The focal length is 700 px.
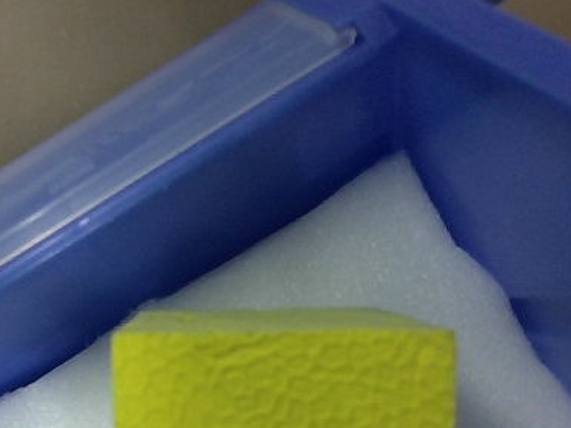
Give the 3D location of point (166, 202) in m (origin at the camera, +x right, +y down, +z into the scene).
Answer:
(-0.029, -0.003, 0.169)

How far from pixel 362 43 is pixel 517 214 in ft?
0.176

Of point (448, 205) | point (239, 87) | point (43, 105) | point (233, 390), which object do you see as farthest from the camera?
point (43, 105)

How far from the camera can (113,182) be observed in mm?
163

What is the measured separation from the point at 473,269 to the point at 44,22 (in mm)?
158

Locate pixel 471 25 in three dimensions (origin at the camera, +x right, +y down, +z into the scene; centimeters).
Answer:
(3.7, -3.8, 14.9)

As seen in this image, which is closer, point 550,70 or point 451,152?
point 550,70

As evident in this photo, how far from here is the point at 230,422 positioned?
116 mm

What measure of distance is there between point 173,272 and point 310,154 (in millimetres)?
50

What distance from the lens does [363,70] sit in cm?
17.2

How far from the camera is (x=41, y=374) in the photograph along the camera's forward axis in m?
0.199

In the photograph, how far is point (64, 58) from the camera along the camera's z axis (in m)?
0.233

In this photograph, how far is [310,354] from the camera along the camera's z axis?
0.117 metres

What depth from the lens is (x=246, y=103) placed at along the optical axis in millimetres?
167

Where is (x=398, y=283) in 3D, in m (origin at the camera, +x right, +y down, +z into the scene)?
(0.032, 0.020, 0.200)

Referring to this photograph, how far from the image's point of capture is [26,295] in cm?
16.6

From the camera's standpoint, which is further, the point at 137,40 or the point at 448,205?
the point at 137,40

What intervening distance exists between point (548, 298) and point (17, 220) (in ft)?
0.430

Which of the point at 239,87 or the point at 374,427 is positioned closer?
the point at 374,427

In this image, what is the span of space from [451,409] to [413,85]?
0.087 m

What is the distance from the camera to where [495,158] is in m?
0.162

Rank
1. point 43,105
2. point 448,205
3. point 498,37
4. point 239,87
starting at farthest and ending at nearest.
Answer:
point 43,105
point 448,205
point 239,87
point 498,37
